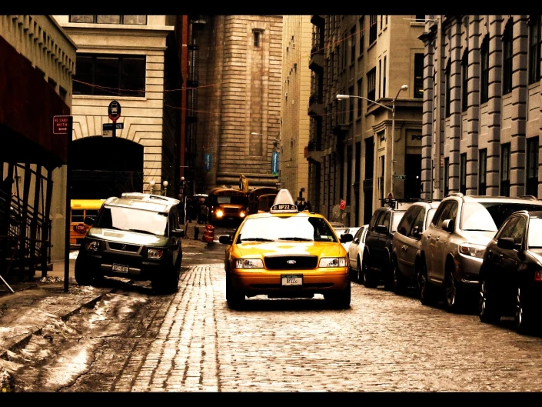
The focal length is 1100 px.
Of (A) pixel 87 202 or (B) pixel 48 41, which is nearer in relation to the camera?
(B) pixel 48 41

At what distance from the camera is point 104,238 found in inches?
895

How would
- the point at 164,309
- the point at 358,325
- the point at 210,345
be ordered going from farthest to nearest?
the point at 164,309 > the point at 358,325 > the point at 210,345

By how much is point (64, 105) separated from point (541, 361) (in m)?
16.8

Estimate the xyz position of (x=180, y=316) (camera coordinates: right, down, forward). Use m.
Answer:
(-1.40, 1.74, 16.94)

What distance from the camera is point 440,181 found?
3765 centimetres

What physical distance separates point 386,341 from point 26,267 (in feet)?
52.6

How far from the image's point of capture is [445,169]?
150 ft

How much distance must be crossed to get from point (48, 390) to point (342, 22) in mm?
66244

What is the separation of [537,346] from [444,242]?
5.84 m

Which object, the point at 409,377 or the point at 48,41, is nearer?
the point at 409,377

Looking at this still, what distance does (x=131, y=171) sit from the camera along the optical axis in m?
61.0

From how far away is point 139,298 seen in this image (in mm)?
21082

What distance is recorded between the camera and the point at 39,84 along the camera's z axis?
20.8m

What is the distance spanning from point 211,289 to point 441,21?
20.9 metres

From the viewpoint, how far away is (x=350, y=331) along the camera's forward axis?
1432cm

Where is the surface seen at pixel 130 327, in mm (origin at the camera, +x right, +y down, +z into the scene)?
(-1959, 1723, 15308)

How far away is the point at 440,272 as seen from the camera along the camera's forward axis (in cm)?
1851

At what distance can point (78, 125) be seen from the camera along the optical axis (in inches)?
2334

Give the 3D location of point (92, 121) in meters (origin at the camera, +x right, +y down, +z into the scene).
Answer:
(-9.70, -4.43, 59.79)

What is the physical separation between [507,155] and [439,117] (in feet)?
8.72

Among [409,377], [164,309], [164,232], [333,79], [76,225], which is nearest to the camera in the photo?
[409,377]

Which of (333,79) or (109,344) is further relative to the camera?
(333,79)
